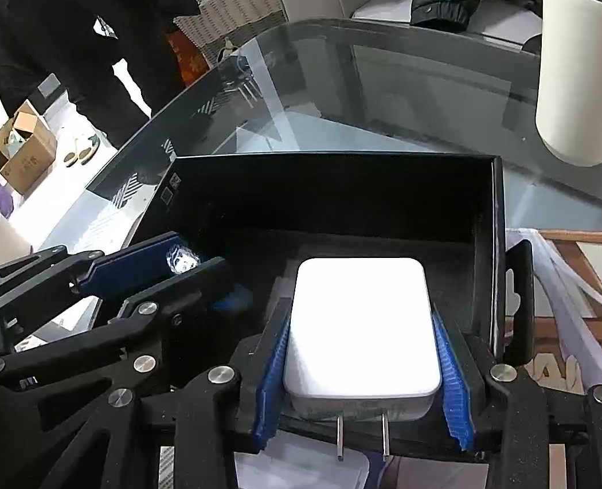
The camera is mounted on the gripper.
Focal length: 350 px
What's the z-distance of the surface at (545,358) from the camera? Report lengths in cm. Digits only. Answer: 14.0
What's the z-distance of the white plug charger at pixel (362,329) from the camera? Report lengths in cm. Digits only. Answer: 10.4
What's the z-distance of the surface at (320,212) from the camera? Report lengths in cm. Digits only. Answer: 19.5
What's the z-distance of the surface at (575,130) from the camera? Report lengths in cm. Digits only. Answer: 16.5
